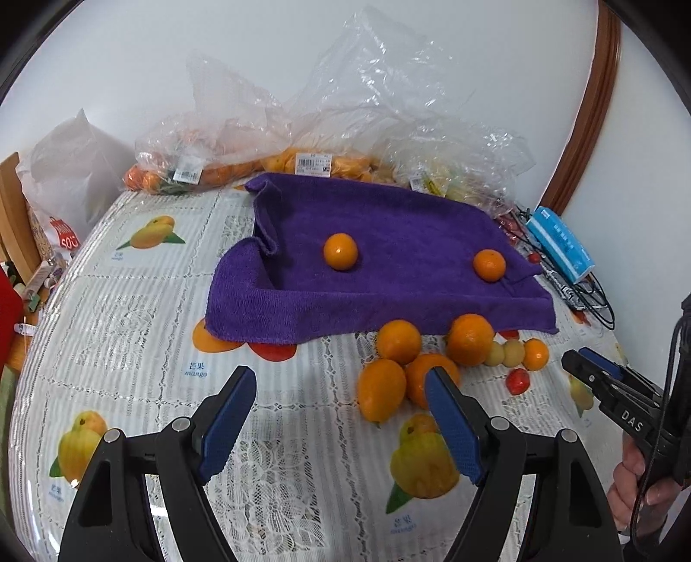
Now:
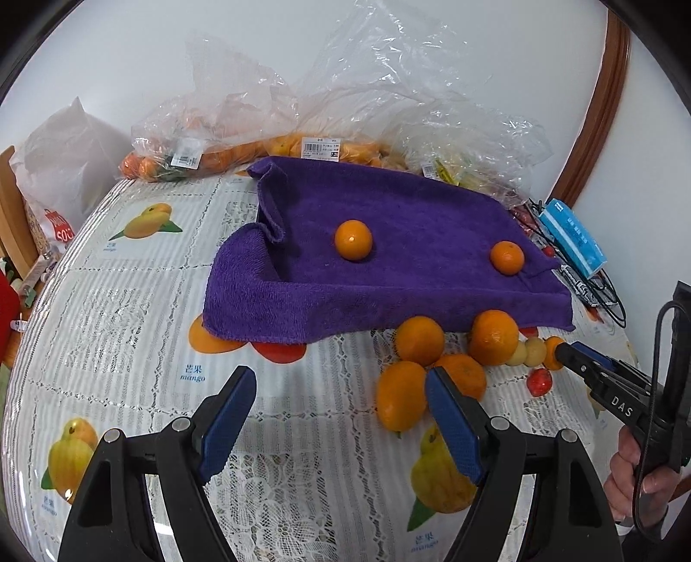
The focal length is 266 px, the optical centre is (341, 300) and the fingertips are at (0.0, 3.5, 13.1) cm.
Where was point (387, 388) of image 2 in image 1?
[367, 383]
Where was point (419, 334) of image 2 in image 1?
[397, 336]
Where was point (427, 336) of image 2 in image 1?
[405, 337]
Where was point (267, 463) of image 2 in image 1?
[260, 448]
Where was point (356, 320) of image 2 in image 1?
[341, 324]
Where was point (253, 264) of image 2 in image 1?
[250, 274]
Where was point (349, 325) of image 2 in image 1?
[335, 328]
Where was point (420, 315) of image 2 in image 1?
[399, 319]
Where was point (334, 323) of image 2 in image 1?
[321, 326]
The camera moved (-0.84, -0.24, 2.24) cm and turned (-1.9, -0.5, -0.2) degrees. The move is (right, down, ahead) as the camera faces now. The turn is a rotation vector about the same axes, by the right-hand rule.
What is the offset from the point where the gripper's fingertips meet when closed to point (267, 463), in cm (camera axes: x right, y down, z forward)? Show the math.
Match in image 1: (260, 448)
Lens distortion: too large to triangulate
Depth ≈ 12.0 cm
Right of the camera ≈ -4.0 cm
Down from the camera ≈ 8.8 cm
From the fingertips = (right, down, depth) - fingertips = (-4.0, 8.8, 12.0) - (0.0, 3.5, 13.1) = (-4.0, 5.3, -1.1) cm
Between the fingers? no
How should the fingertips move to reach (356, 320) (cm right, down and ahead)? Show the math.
Match in image 1: (341, 324)
Lens distortion: small
Corrected for the turn = (341, 324) rotated by (1.9, 0.5, 0.2) degrees = (343, 315)
Parallax in x = 343 - 356 = -13 px
Pixels from centre = 343 - 341 = 2 px
Depth = (focal length * move right - pixels from centre * move ahead) / parallax = (266 * (-0.84) - 2 * 2.24) / (-13) = (-223.44 - 4.48) / (-13) = -227.92 / (-13) = 17.5 cm
Right of the camera = (x - centre x) * depth / focal length = (356 - 341) * 17.5 / 266 = 1.0 cm
Down from the camera = (y - centre y) * depth / focal length = (320 - 300) * 17.5 / 266 = 1.3 cm
From the fingertips = (right, down, depth) - fingertips = (1.0, 1.3, 17.5) - (0.0, 3.5, 13.1) = (1.0, -2.2, 4.4) cm
Between the fingers? no
